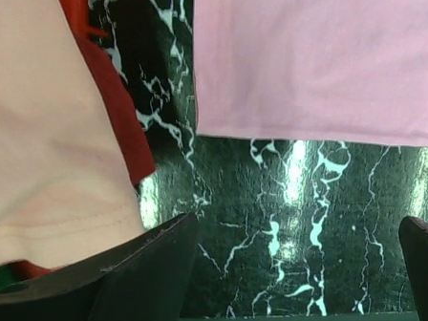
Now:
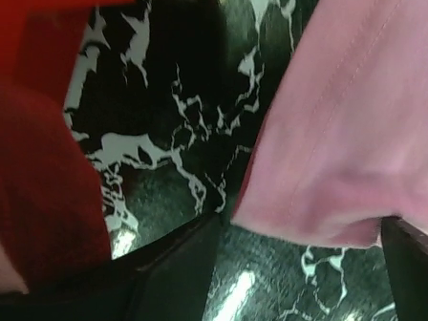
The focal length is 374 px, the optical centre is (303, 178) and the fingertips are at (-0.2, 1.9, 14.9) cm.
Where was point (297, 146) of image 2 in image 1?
[215, 80]
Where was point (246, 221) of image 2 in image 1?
[205, 130]
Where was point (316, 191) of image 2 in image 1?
[237, 102]
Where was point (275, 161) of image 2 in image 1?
[208, 94]
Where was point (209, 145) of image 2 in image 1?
[172, 103]
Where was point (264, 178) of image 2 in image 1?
[206, 105]
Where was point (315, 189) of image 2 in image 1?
[236, 101]
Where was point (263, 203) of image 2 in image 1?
[210, 117]
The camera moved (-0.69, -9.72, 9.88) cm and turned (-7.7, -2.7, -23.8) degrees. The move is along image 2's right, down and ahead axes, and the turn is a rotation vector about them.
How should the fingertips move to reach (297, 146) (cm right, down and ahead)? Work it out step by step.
Same point in image 1: (215, 80)
Lens distortion: small
Corrected for the turn = (215, 80) rotated by (7.7, 2.7, 23.8) degrees = (288, 1)
Shift in y = 1 - 146 = -145 px
Pixels from centre = 1 - 178 = -177 px
Depth = (focal length · move down - pixels from centre · move ahead) / shift = (374 · (-9.72) - (-177) · 9.88) / (-145) = (-3635.28 - (-1748.76)) / (-145) = -1886.52 / (-145) = 13.0 cm
Right of the camera = (x - centre x) · depth / focal length = (297 - 303) · 13.0 / 374 = -0.2 cm
Down from the camera = (y - centre y) · depth / focal length = (146 - 178) · 13.0 / 374 = -1.1 cm
From the fingertips = (right, down, depth) - fingertips = (-0.2, -1.1, 13.0) - (-0.2, 1.9, 14.9) = (0.0, -3.0, -1.9) cm
Would the fingertips close on that exact spot? no
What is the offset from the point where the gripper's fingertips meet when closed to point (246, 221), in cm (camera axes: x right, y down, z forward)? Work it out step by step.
Same point in image 1: (205, 130)
Lens distortion: small
Corrected for the turn = (205, 130) rotated by (7.7, 2.7, 23.8) degrees = (259, 47)
Shift in y = 47 - 221 = -174 px
Pixels from centre = 47 - 178 = -131 px
Depth = (focal length · move down - pixels from centre · move ahead) / shift = (374 · (-9.72) - (-131) · 9.88) / (-174) = (-3635.28 - (-1294.28)) / (-174) = -2341 / (-174) = 13.5 cm
Right of the camera = (x - centre x) · depth / focal length = (246 - 303) · 13.5 / 374 = -2.1 cm
Down from the camera = (y - centre y) · depth / focal length = (221 - 178) · 13.5 / 374 = 1.6 cm
From the fingertips = (right, down, depth) - fingertips = (-2.1, 1.6, 13.5) - (-0.2, 1.9, 14.9) = (-1.9, -0.3, -1.4) cm
Would the fingertips close on that exact spot? maybe
